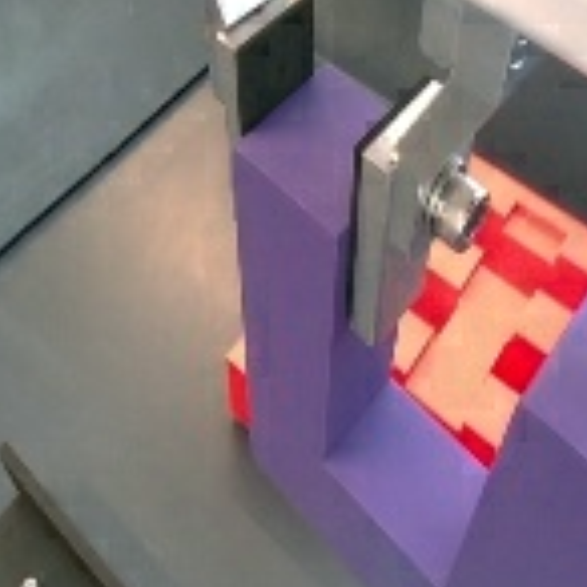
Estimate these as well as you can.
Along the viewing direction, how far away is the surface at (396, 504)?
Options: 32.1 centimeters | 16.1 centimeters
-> 16.1 centimeters
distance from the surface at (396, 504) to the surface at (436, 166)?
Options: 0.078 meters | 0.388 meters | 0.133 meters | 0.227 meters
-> 0.078 meters
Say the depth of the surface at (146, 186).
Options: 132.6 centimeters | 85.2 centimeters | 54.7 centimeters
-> 54.7 centimeters
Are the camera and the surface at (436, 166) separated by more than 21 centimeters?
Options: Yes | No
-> No
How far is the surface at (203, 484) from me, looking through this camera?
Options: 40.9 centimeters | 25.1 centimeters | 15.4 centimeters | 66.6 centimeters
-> 40.9 centimeters
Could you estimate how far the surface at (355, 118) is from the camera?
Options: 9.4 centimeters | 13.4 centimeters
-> 13.4 centimeters
